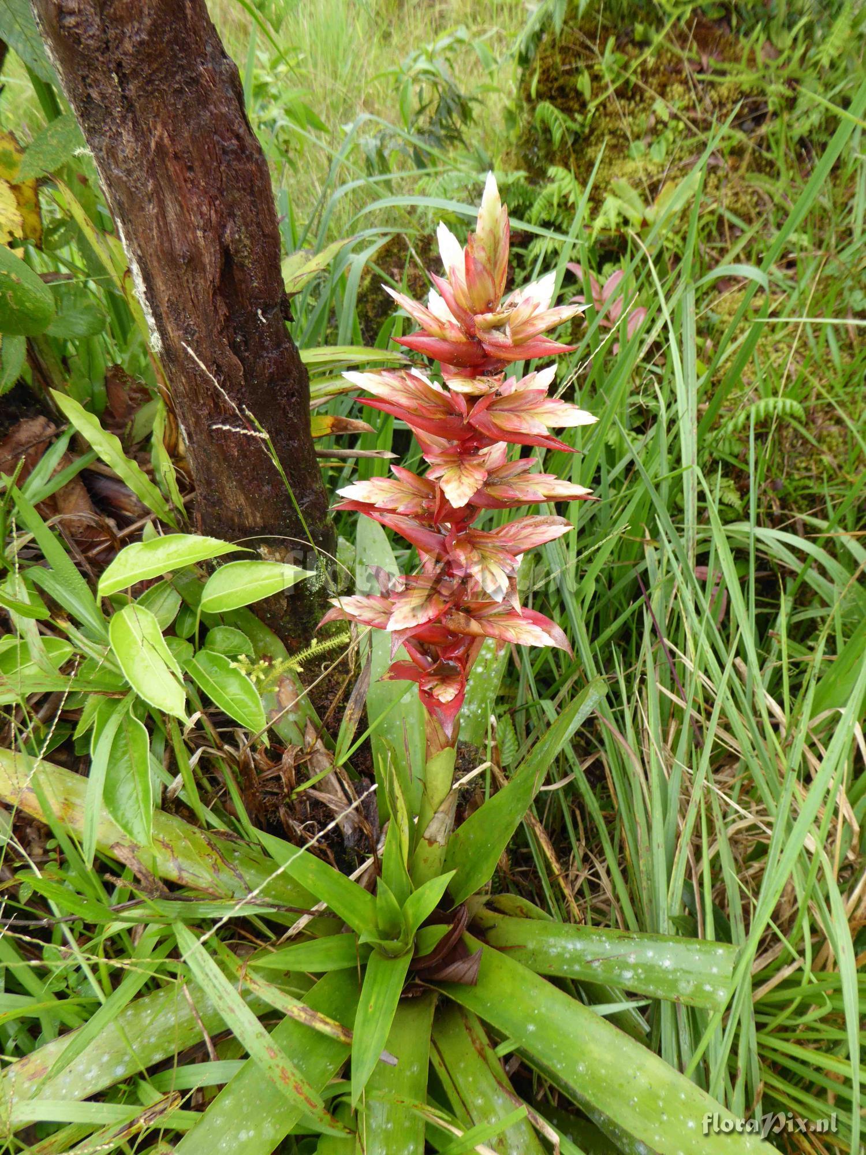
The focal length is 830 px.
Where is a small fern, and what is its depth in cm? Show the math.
Pixel: (763, 414)
Opposite edges: (718, 429), (800, 404)
Apparent span = √((800 − 718)² + (429 − 404)²) = 86 px
Physical span ≈ 9.9 cm
Distance from the camera = focal length × physical span ÷ apparent span = 830 × 9.9 ÷ 86 = 95.5 cm
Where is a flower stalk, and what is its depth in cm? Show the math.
Pixel: (465, 469)
Opposite edges: (433, 751), (493, 178)
Apparent span = √((493 − 433)² + (751 − 178)²) = 576 px
Physical span ≈ 37.9 cm
Distance from the camera = focal length × physical span ÷ apparent span = 830 × 37.9 ÷ 576 = 54.6 cm
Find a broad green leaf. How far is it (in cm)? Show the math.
Pixel: (618, 956)
Opposite edges: (474, 924), (728, 979)
Apparent span = √((728 − 474)² + (979 − 924)²) = 260 px
Physical span ≈ 20.2 cm
Distance from the camera = focal length × physical span ÷ apparent span = 830 × 20.2 ÷ 260 = 64.5 cm
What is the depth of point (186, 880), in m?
0.70
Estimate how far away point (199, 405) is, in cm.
70.9
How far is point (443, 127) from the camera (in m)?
1.33
